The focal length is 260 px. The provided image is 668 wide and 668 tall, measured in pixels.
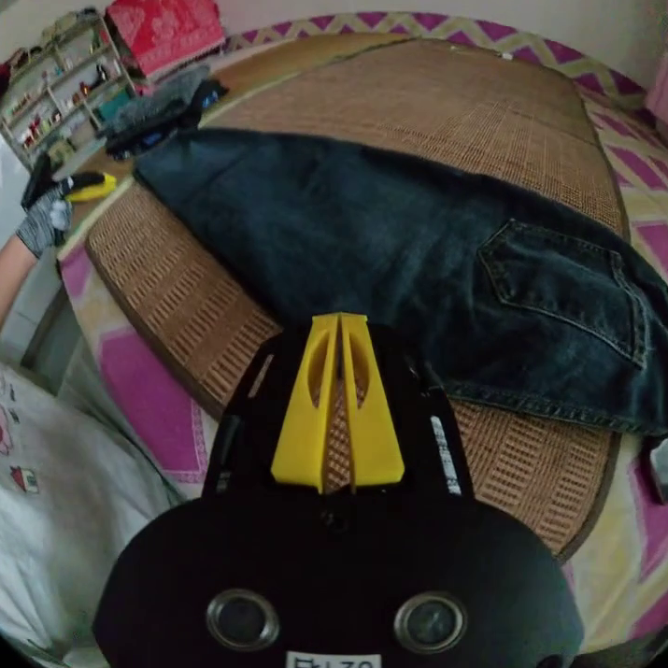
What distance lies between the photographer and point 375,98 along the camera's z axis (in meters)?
0.526

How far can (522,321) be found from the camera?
0.781 ft

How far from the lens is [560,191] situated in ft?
1.049

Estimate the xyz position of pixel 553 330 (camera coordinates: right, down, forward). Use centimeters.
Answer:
(23.5, 0.0, 22.5)

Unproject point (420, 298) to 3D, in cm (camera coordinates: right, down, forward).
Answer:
(9.4, -3.8, 27.5)

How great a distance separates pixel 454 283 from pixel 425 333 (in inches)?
2.79

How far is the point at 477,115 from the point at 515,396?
25.96 inches

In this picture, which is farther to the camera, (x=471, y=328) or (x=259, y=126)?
(x=259, y=126)

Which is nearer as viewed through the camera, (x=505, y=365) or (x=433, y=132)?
(x=505, y=365)

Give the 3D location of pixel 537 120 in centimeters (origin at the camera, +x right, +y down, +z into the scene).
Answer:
(55.2, -57.1, 43.2)

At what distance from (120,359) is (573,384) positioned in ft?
1.914

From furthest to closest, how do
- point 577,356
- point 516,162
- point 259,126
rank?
point 259,126
point 516,162
point 577,356

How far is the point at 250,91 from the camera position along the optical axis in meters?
0.698

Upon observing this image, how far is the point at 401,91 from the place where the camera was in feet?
1.776

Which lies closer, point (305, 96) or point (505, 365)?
point (505, 365)

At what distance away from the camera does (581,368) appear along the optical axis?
201mm

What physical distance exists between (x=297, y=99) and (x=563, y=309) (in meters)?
0.831

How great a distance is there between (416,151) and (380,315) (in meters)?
0.347

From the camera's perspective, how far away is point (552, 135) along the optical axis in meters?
0.398

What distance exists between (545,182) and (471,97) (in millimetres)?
436

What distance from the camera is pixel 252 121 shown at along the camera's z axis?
54.8cm

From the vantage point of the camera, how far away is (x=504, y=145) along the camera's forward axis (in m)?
0.387

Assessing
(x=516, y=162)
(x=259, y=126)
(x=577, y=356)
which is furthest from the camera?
(x=259, y=126)
